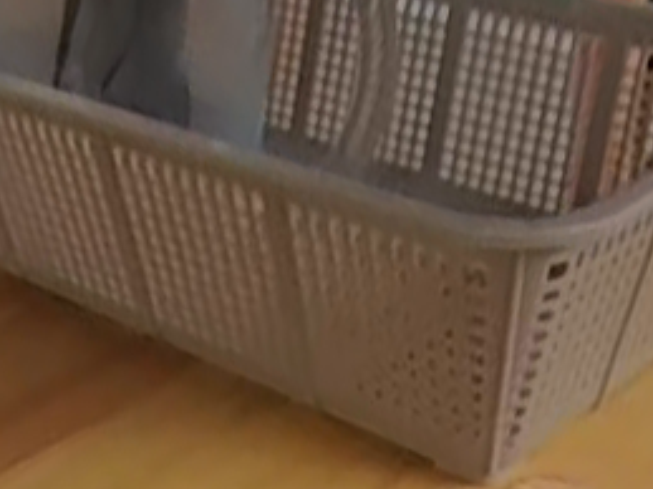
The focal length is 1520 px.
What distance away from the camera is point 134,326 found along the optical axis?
1.267 ft

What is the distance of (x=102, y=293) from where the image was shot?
1.273ft

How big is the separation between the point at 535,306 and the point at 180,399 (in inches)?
3.84

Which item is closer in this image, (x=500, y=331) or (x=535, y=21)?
(x=500, y=331)

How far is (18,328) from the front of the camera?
393 mm

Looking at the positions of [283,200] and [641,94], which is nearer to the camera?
[283,200]

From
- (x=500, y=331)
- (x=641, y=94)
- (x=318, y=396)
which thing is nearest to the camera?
(x=500, y=331)

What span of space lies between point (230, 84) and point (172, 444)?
125 millimetres

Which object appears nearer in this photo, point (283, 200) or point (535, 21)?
point (283, 200)

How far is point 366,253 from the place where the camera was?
1.026 feet

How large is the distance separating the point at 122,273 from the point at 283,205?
0.07 meters

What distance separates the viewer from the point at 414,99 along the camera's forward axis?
1.527 ft

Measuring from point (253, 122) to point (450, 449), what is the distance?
0.14 m

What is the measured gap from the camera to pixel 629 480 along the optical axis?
1.087 ft

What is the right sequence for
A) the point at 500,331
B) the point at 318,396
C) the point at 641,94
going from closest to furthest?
the point at 500,331
the point at 318,396
the point at 641,94

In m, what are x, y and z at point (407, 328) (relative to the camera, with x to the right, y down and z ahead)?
(0.017, 0.018, 0.317)

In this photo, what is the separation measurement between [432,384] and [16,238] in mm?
137

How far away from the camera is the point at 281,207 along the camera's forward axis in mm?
323

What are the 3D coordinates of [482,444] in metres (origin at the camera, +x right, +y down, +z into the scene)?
(0.033, 0.043, 0.323)

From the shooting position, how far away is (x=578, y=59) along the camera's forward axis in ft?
1.41

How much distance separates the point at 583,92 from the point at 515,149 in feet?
0.09

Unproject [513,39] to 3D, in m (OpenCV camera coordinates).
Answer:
(0.054, -0.059, 0.444)

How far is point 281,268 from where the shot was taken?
335mm
